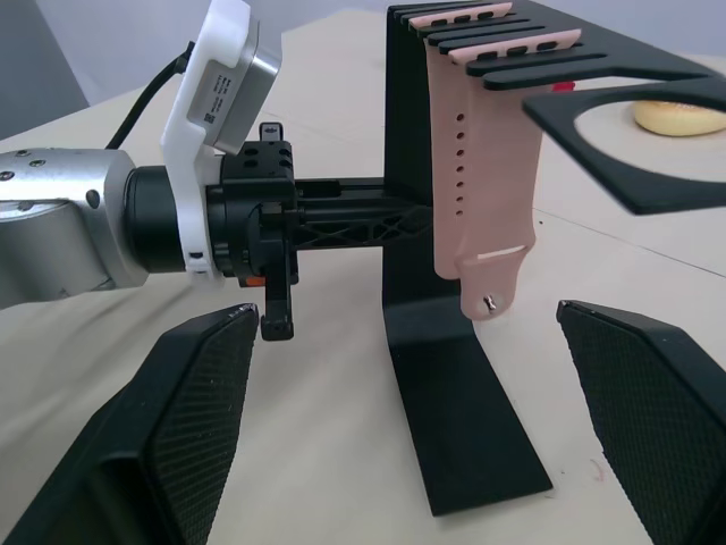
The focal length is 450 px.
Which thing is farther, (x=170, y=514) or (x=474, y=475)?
(x=474, y=475)

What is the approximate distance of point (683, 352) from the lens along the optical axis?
0.226 ft

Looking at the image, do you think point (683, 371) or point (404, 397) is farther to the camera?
point (404, 397)

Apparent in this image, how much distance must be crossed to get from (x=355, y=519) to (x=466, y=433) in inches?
2.63

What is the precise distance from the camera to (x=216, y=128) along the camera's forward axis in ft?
0.510

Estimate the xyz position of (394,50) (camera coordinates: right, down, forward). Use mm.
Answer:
(11, -75, 154)

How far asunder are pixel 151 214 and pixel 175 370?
136 millimetres

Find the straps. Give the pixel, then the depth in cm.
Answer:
(478, 193), 16.8 cm

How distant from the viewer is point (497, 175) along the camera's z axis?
163mm

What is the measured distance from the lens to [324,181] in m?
0.202

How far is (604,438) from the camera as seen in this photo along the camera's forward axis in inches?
3.38

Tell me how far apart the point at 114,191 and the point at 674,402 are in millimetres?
190

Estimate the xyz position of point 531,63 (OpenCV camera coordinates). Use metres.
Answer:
(0.042, -0.051, 0.109)

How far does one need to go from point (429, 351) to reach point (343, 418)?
0.202ft

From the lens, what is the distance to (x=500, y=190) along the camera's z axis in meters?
0.167

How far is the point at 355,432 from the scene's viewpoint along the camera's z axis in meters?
0.236

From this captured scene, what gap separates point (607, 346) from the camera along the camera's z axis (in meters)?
0.084

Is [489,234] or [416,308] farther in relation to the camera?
[416,308]
